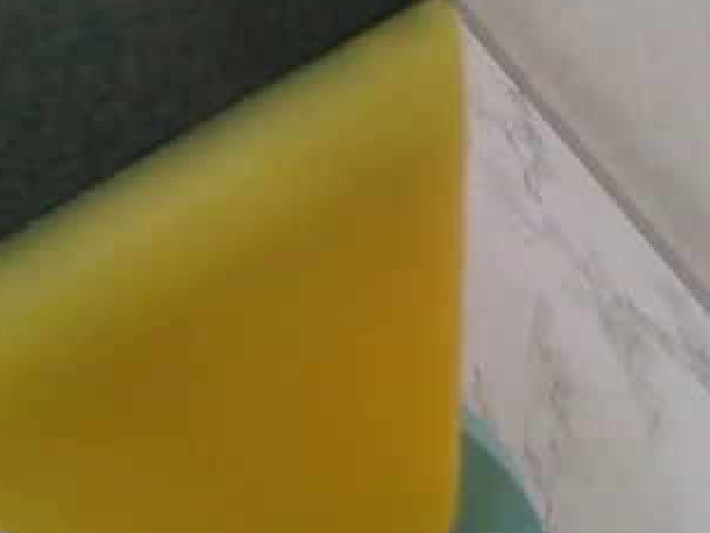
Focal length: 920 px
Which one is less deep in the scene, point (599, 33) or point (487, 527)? point (487, 527)
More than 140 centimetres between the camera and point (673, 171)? no
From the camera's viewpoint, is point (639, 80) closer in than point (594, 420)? no
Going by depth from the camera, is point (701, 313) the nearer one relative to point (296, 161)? no
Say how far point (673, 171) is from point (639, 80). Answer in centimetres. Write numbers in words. seven centimetres
